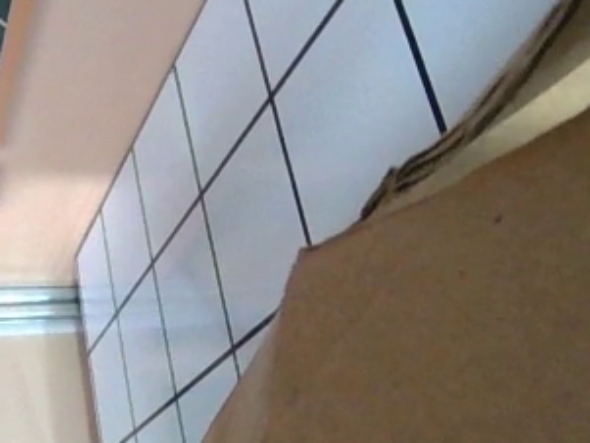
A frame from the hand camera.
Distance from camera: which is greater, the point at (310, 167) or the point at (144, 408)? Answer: point at (144, 408)
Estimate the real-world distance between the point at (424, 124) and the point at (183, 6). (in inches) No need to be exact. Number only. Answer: 9
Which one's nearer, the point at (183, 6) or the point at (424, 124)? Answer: point at (424, 124)
